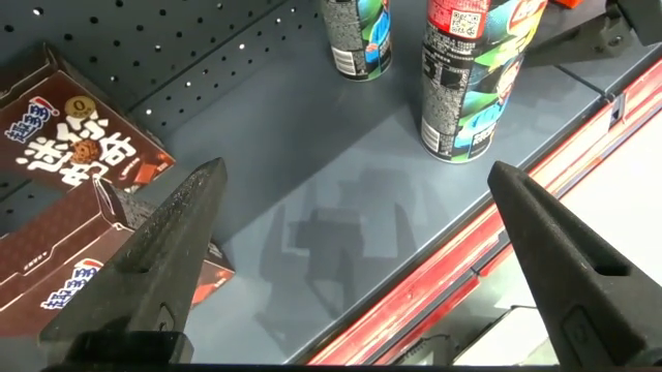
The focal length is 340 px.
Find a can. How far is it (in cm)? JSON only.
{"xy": [357, 19], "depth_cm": 30.3}
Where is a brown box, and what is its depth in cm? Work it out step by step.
Position in the image: (69, 140)
Edges: (33, 179), (104, 97)
Apparent span = √((104 - 33)² + (179 - 97)²) = 108 px
Real span ≈ 9.3 cm
Depth = focal length × real span / apparent span = 340 × 9.3 / 108 = 29.3 cm
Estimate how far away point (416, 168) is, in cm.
32.6
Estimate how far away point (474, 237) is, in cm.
30.7
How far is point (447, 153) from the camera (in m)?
0.312
